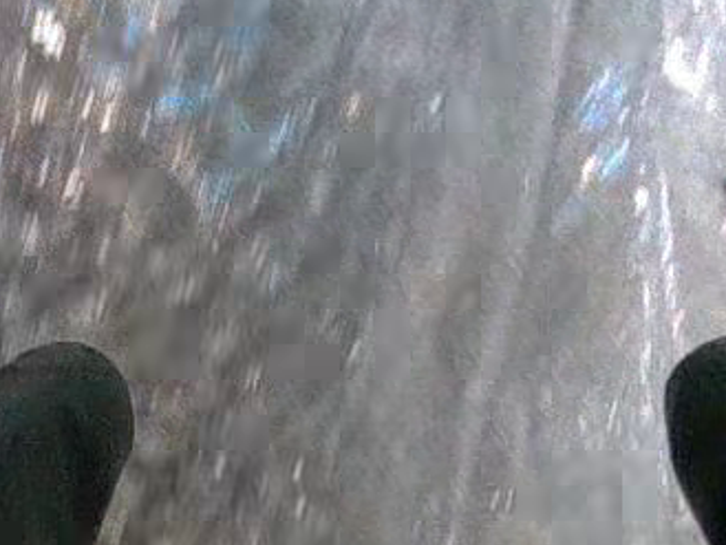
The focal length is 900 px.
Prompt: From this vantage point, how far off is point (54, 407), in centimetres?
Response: 8.3 centimetres

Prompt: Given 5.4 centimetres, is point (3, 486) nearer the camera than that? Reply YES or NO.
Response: NO

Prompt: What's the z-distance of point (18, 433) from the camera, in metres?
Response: 0.074 metres

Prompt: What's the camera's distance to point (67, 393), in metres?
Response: 0.087 metres

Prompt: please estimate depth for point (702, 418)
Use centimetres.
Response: 9.6 centimetres

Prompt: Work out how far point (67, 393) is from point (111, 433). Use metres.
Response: 0.012 metres

